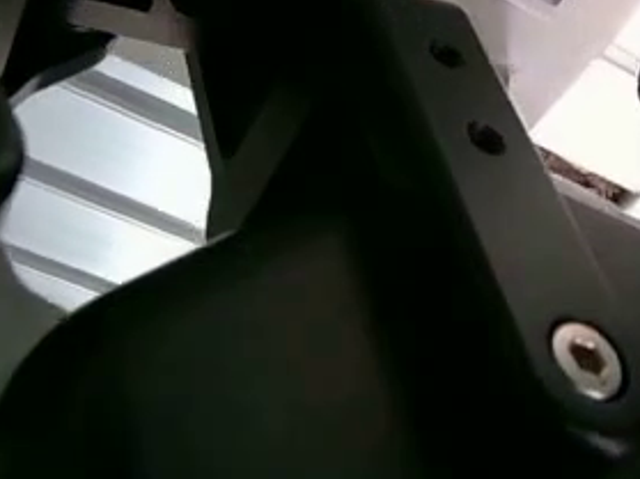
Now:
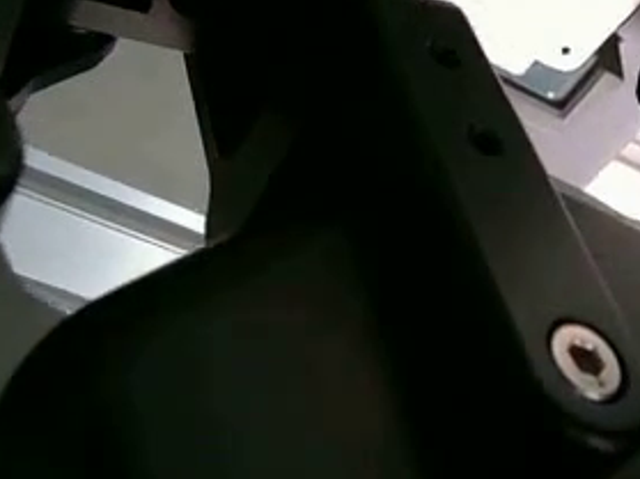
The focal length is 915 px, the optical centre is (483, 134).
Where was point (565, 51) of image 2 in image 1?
out of view
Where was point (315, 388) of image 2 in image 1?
on the gripper
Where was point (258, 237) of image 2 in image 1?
on the gripper
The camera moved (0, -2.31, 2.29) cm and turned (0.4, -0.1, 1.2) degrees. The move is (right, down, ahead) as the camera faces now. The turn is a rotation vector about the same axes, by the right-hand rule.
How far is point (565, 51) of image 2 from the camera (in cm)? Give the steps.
Same point in image 1: out of view, so can't triangulate
Estimated depth: about 15.8 cm
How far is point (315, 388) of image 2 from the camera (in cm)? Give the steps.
Same point in image 1: it moves with the camera, so can't triangulate
Estimated depth: about 6.6 cm
